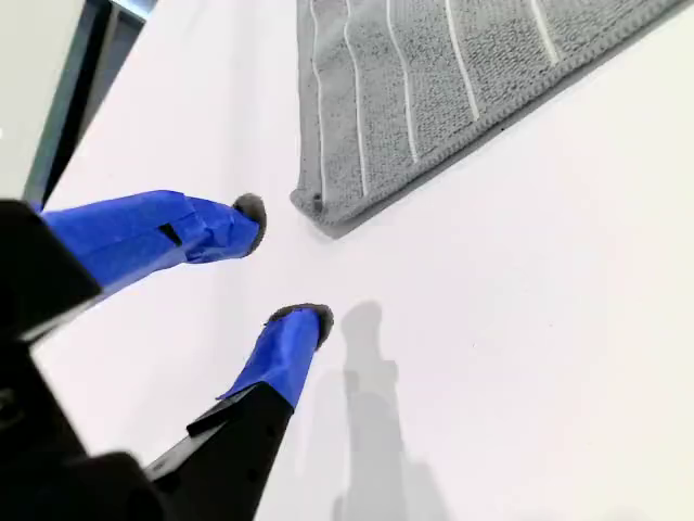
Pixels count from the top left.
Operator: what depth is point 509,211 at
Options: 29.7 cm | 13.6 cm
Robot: 13.6 cm
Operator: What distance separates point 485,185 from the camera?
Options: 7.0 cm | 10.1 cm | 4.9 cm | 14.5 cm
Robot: 14.5 cm
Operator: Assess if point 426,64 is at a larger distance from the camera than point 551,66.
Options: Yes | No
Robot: Yes
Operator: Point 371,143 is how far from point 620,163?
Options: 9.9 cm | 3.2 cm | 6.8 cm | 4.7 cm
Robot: 9.9 cm
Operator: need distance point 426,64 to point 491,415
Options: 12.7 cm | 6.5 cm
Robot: 12.7 cm
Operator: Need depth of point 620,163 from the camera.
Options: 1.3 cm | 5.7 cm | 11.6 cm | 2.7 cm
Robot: 11.6 cm
